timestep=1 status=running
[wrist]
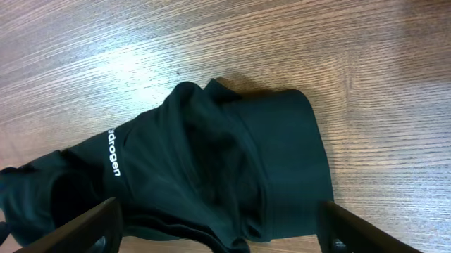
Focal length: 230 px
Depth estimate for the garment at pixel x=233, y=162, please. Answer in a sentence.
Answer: The camera is 203 millimeters from the garment at pixel x=233, y=162.
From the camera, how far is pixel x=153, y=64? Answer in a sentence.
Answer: I'd estimate 230 millimeters.
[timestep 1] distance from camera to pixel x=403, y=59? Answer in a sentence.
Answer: Pixel x=403, y=59 sits about 168 millimeters away.
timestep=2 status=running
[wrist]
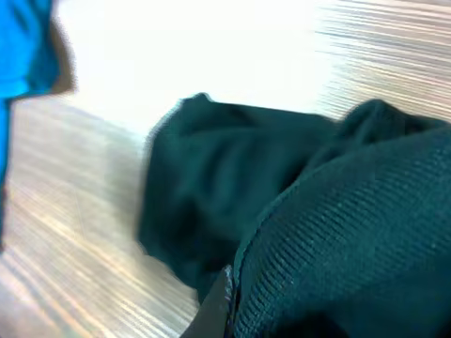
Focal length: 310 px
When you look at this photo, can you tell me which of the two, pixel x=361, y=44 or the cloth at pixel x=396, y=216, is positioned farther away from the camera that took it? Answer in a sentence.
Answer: It would be pixel x=361, y=44.
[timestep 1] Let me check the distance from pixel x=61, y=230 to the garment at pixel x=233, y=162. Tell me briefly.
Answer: Straight line: 149 millimeters.
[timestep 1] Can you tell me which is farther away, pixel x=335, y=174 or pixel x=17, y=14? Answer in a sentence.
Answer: The farther one is pixel x=17, y=14.
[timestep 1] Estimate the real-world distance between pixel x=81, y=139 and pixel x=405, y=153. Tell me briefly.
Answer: approx 344 millimeters
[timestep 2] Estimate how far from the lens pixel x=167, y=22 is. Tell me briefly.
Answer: Estimated at 270 millimeters.
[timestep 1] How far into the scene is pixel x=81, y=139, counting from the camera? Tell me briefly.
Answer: About 288 millimeters.
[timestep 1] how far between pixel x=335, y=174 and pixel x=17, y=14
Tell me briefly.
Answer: 388 millimeters
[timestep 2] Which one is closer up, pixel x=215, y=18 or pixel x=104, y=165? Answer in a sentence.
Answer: Pixel x=215, y=18 is the nearer one.
